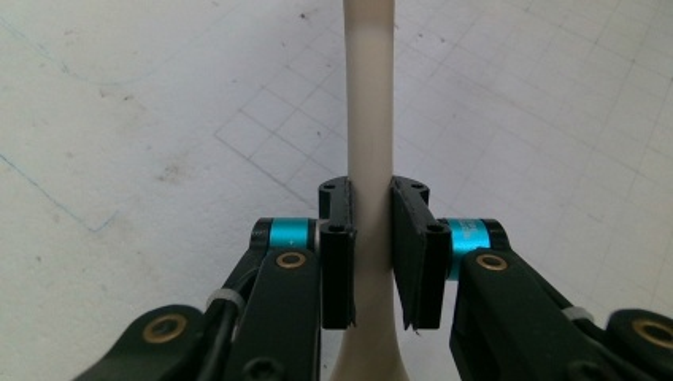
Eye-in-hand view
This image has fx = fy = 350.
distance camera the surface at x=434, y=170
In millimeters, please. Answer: about 176 millimeters
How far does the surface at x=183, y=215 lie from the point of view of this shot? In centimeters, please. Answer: about 16 centimeters
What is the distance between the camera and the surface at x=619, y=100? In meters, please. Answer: about 0.20 meters
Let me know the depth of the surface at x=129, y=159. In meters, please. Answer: about 0.17 meters
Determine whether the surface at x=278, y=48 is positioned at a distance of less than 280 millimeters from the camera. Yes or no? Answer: yes
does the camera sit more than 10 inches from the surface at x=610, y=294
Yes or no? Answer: no
